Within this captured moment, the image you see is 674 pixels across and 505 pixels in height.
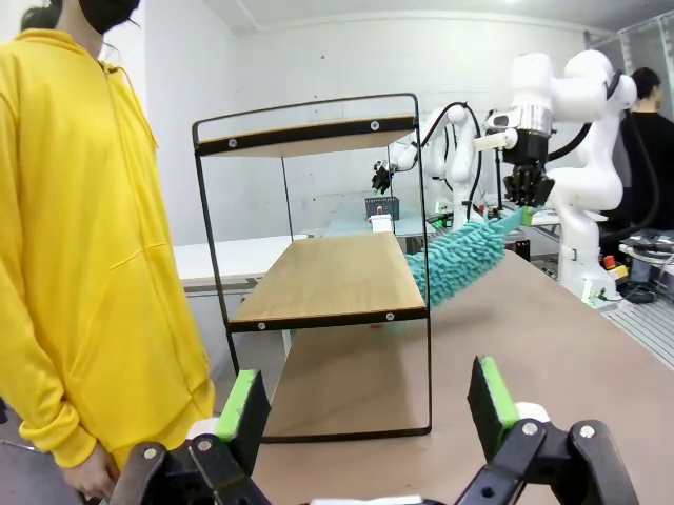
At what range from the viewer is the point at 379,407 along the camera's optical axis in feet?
1.520

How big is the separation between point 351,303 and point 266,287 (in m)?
0.132

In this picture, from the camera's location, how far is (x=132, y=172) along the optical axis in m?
0.521

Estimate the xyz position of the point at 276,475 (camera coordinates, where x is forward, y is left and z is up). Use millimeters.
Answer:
(358, 65, -230)

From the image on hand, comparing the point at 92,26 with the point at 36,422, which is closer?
the point at 36,422

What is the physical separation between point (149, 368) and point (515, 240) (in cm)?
199.8

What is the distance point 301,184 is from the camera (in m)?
3.669

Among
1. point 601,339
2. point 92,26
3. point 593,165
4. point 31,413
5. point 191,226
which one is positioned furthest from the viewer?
point 191,226

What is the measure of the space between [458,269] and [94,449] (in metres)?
0.625

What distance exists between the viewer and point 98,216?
16.98 inches

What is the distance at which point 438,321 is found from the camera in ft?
2.271

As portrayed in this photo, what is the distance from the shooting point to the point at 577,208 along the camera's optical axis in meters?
0.909

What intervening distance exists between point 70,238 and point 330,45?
362.8 cm

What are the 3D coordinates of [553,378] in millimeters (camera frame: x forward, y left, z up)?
(459, -303, -169)

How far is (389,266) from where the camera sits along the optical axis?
0.504m

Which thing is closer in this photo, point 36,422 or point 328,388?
point 36,422

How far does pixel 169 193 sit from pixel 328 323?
1.925 metres

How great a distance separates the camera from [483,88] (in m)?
3.399

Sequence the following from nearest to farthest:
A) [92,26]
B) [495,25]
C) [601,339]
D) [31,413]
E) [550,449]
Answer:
1. [550,449]
2. [31,413]
3. [92,26]
4. [601,339]
5. [495,25]

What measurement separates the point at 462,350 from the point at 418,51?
11.748ft

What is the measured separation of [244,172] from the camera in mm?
3499

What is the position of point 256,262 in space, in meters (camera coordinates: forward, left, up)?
(1.370, 0.295, -0.015)

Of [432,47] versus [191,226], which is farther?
[432,47]
